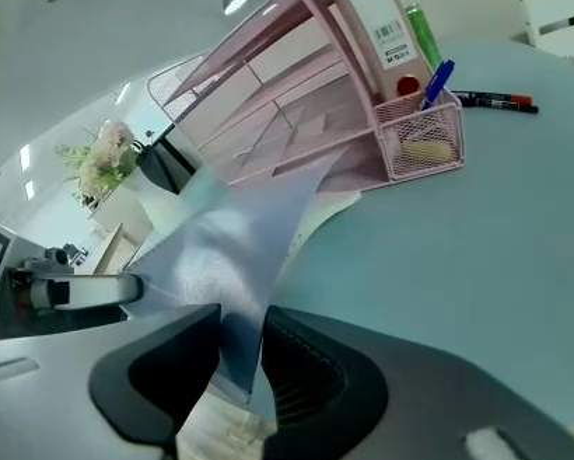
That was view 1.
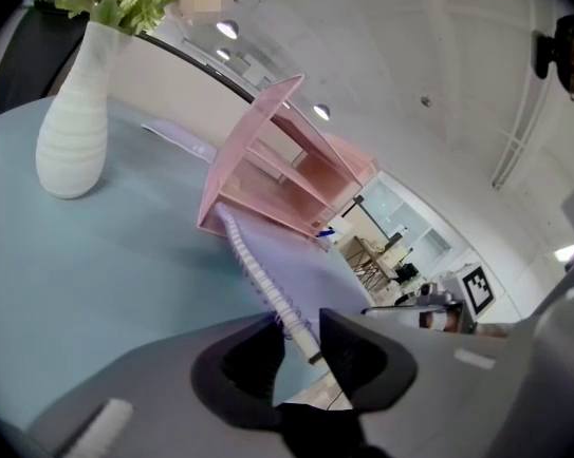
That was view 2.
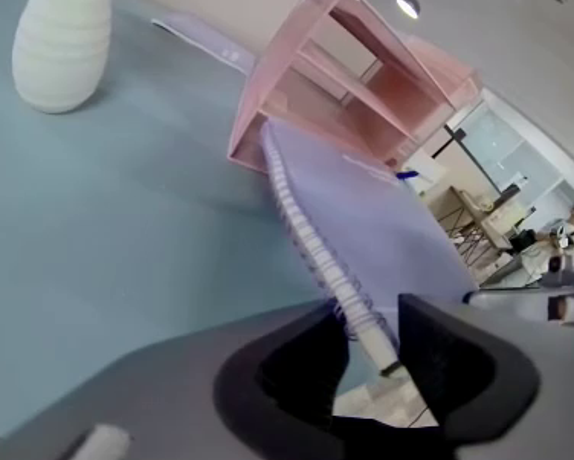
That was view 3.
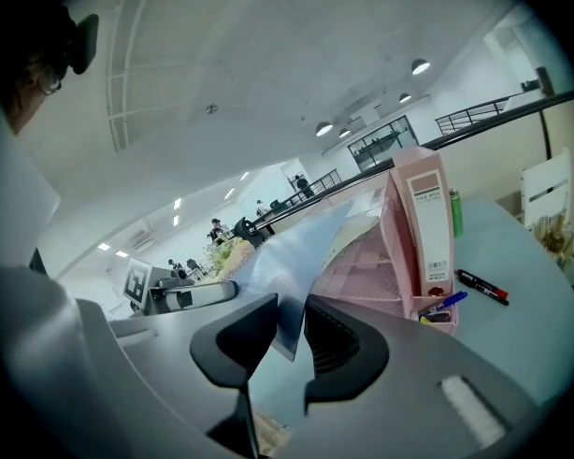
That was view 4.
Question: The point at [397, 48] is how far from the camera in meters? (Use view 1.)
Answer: 0.177 m

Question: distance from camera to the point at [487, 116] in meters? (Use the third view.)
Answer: 3.351 m

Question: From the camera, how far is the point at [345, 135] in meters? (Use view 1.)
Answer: 0.226 m

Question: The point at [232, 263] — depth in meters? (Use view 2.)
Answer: 0.255 m

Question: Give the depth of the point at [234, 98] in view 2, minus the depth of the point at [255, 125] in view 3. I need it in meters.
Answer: 0.251 m

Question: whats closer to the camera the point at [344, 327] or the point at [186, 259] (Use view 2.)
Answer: the point at [344, 327]

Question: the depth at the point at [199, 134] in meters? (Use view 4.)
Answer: 2.219 m

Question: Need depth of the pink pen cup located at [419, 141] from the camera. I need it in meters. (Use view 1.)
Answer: 0.225 m

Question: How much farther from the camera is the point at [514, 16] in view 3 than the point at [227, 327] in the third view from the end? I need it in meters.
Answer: 1.367 m

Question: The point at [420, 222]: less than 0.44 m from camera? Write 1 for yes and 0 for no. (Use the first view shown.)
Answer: 1

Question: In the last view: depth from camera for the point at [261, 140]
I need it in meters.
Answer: 3.290 m

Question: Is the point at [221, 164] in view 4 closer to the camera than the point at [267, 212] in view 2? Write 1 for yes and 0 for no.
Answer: 0

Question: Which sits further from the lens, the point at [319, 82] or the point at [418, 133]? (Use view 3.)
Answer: the point at [319, 82]

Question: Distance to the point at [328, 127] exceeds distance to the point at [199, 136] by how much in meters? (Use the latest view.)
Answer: 0.998 m

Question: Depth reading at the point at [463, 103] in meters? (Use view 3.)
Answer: 0.283 m

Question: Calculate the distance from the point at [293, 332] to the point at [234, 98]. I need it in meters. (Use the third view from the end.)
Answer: 0.752 m

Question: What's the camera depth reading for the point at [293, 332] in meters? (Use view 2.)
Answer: 0.080 m

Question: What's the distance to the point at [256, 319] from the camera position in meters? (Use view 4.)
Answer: 0.082 m

